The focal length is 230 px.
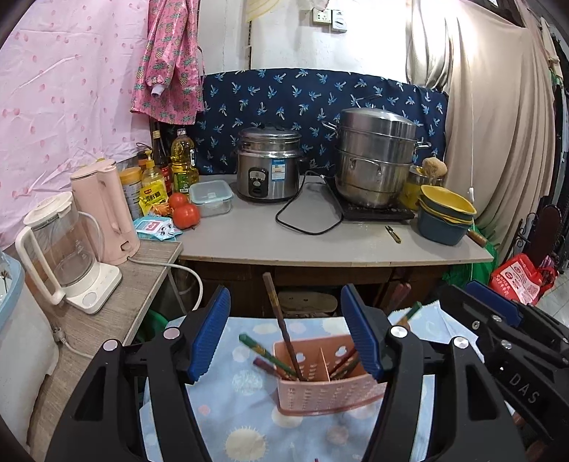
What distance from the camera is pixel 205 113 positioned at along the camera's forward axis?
2.962ft

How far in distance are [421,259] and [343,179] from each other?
1.223ft

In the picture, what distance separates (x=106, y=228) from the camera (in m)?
0.403

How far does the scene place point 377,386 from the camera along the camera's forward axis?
0.237 metres

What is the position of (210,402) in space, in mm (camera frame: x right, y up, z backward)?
(-119, -277, -272)

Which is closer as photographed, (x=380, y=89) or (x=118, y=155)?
(x=118, y=155)

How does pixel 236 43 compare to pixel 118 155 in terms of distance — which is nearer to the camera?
pixel 118 155

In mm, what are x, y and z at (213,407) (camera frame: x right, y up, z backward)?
(-113, -282, -265)

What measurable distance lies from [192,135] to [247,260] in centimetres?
77.1

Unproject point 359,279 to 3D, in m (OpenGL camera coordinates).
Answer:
(0.258, -0.167, -0.737)

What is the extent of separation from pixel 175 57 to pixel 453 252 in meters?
1.254

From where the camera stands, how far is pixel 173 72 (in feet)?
2.193

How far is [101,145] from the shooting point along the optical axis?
58.0 centimetres

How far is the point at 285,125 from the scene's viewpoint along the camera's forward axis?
934 mm

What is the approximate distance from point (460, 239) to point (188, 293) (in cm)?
105.6

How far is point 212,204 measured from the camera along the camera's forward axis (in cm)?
70.4

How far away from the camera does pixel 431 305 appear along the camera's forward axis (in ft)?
1.538

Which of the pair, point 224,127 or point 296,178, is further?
point 224,127

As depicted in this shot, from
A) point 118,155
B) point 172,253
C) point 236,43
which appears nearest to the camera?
point 172,253

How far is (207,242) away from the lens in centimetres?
61.2

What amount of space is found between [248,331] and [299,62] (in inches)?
43.45

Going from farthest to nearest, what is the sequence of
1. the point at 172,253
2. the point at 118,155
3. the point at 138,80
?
the point at 118,155 > the point at 138,80 > the point at 172,253

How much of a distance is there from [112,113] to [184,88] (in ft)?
1.045
